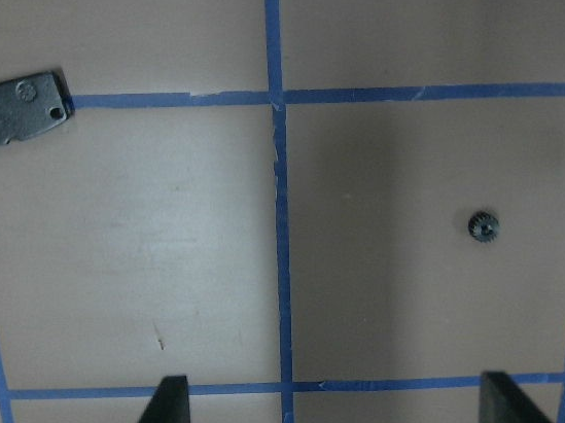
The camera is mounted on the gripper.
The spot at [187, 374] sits 16.0 inches from the camera.
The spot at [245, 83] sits 13.6 inches from the camera.
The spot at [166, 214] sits 14.6 inches from the camera.
